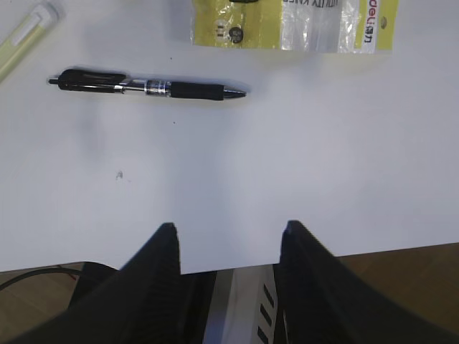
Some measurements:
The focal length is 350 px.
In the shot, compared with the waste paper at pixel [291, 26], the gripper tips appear lower.
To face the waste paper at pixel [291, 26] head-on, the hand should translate 4.5 cm to the right and 5.7 cm up.
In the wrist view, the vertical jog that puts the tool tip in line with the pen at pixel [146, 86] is 1.5 cm up.
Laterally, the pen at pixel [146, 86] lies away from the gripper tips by 5.5 cm to the left.
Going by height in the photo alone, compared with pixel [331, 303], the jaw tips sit higher.
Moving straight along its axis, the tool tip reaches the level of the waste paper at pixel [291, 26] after 14.4 cm.
